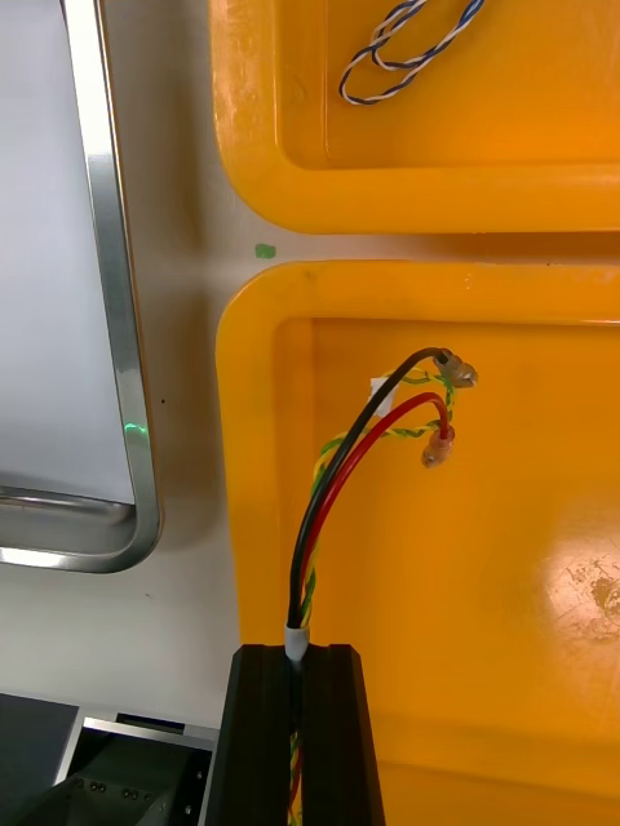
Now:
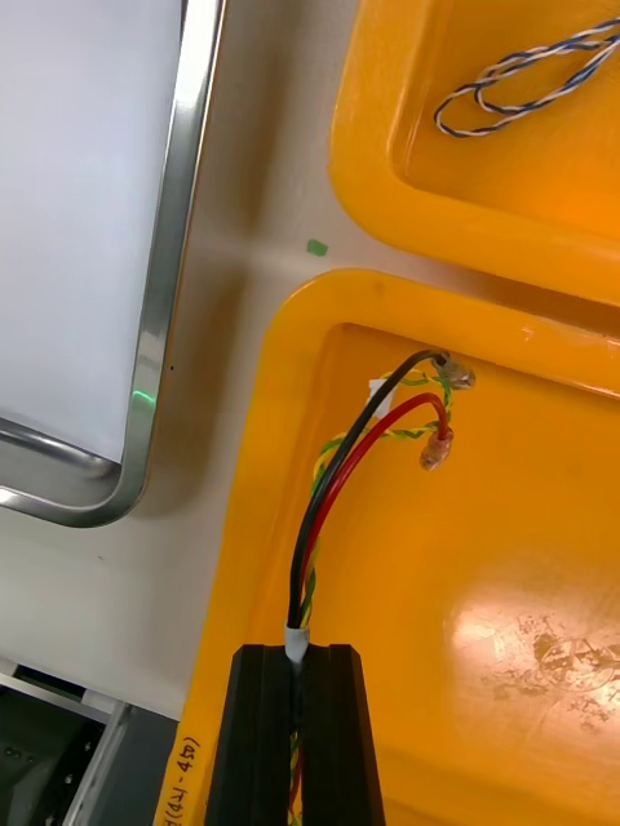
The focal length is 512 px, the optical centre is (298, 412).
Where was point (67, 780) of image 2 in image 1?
[187, 811]
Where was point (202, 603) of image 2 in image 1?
hidden
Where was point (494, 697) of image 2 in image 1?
[565, 654]
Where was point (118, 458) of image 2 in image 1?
[132, 499]
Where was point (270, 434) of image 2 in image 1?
[248, 445]
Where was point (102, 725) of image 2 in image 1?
[209, 753]
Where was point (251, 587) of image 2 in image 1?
[274, 597]
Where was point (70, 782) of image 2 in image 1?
[190, 813]
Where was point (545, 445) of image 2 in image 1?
[546, 387]
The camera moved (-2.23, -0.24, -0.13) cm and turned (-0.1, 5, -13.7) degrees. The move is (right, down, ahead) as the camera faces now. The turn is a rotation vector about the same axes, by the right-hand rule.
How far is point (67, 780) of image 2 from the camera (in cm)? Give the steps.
Match in image 1: (187, 811)
Lens distortion: too large to triangulate
Depth ≈ 51.3 cm
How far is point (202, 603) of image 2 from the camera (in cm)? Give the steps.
Match in image 1: hidden, so can't triangulate
Depth ≈ 26.9 cm
